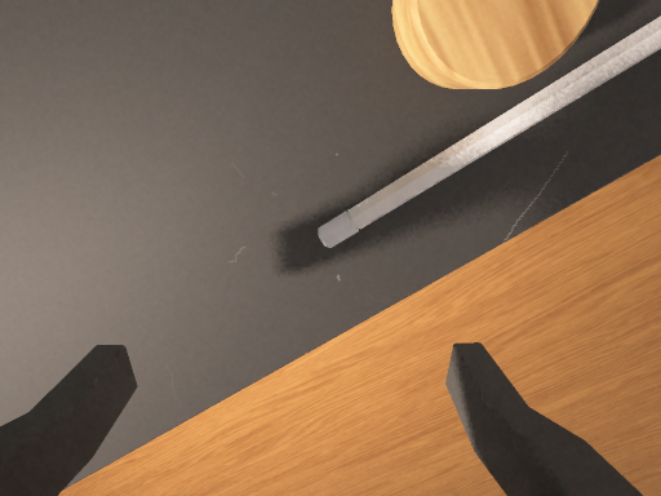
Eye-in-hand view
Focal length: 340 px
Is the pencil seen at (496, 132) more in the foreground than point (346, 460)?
Yes.
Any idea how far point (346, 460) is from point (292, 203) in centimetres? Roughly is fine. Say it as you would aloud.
One hundred twenty-nine centimetres.
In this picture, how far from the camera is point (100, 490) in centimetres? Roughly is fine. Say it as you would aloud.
One hundred twenty-two centimetres.
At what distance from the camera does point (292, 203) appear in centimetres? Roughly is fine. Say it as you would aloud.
Thirteen centimetres.
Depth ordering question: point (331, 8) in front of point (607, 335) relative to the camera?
Yes.
